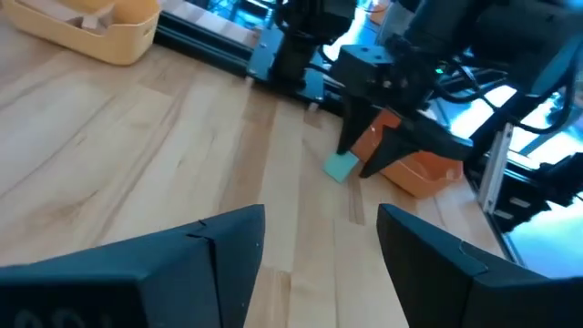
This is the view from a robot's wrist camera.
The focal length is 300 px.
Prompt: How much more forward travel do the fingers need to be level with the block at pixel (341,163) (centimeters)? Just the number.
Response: 26.2

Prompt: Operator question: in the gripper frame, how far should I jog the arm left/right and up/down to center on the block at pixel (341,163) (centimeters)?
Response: right: 4.9, down: 7.0

